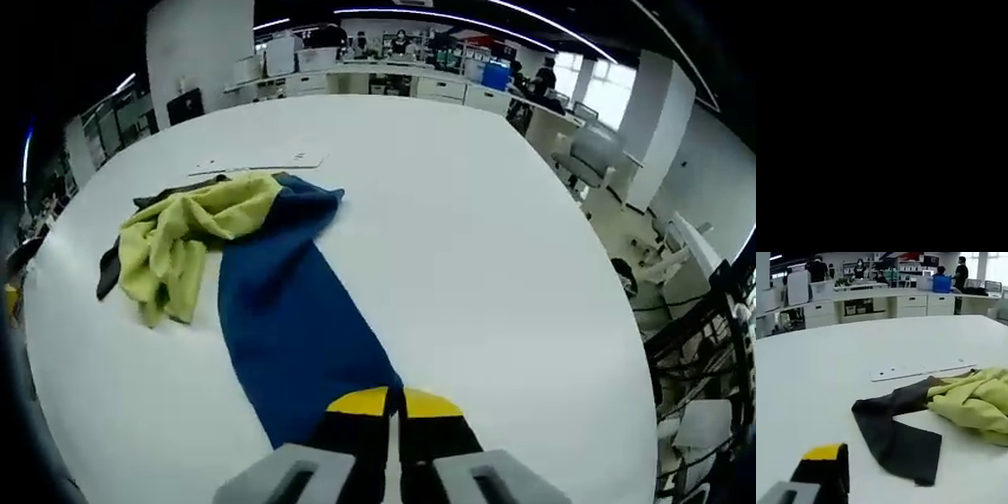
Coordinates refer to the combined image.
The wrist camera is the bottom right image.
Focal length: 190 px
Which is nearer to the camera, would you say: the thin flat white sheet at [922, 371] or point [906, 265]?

The thin flat white sheet at [922, 371], by the look of it.

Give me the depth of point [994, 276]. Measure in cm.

I'd say 451.8 cm.

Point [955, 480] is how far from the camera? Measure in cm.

Depth: 21.7 cm.

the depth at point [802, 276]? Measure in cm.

Somewhere near 185.6 cm.

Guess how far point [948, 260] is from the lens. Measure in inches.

About 226.8 in.

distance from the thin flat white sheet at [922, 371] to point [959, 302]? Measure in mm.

Looks like 3453 mm.

